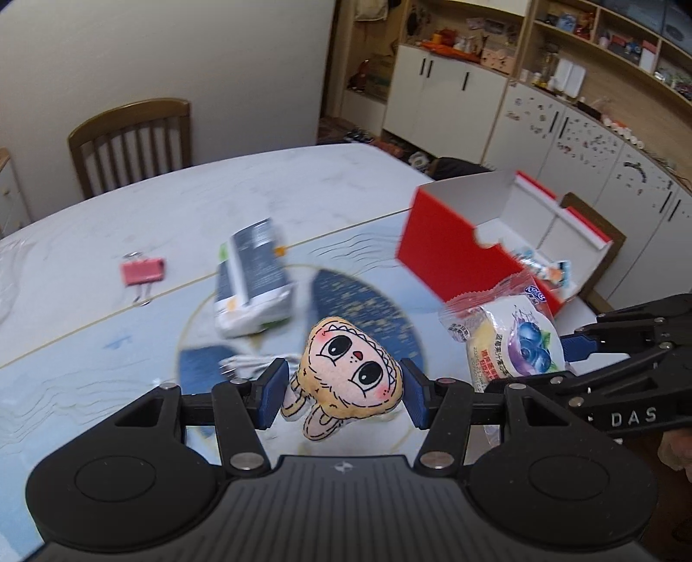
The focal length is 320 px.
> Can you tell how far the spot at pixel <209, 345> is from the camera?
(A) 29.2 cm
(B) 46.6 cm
A
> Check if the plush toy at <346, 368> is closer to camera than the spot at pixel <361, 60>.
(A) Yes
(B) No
A
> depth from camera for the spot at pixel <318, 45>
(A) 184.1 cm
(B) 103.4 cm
B
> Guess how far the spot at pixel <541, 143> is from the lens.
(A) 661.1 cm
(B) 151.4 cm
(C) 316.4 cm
B
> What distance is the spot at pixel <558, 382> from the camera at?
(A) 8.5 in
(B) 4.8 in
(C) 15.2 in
B
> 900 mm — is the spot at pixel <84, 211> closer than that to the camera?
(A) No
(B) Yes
B
